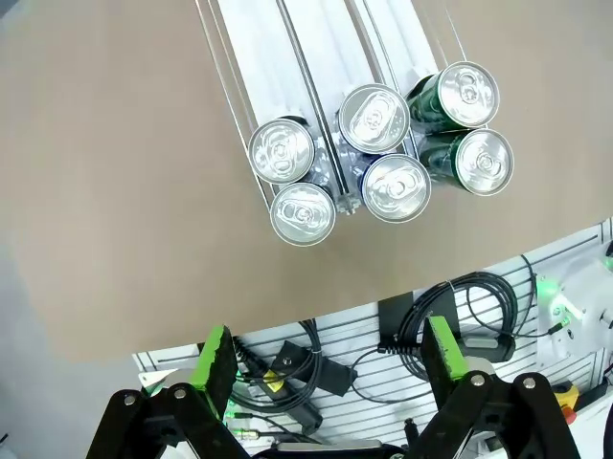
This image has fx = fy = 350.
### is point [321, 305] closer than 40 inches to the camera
yes

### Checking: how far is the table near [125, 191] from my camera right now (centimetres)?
Roughly 40.9 centimetres.

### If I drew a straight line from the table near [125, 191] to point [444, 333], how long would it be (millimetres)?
Around 417 millimetres.

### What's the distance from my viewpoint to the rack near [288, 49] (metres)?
I'd estimate 0.348 metres.

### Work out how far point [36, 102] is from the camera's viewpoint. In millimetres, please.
Its depth is about 384 millimetres.

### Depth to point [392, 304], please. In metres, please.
Estimated at 0.568 metres.

